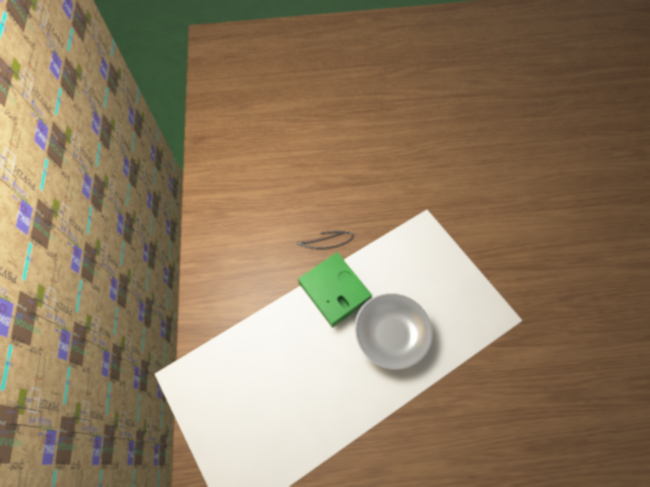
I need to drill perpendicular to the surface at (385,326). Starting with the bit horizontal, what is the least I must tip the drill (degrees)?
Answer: 90 deg.
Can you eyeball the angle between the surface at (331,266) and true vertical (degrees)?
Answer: 90 deg.
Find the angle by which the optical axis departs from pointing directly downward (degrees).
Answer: 26 deg.
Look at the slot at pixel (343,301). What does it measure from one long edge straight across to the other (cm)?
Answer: 1.5cm.
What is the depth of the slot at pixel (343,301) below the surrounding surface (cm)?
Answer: 2.3cm.
